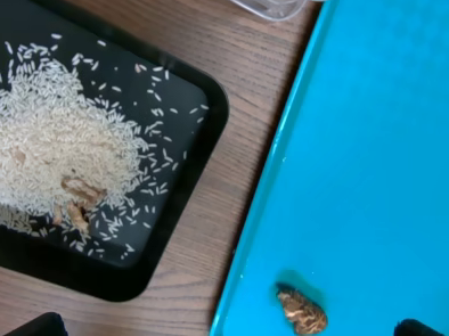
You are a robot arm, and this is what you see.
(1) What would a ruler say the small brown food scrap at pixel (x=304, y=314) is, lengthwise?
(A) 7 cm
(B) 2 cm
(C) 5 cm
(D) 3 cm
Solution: (C) 5 cm
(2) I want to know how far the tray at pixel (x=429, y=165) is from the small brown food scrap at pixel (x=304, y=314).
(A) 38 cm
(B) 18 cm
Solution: (B) 18 cm
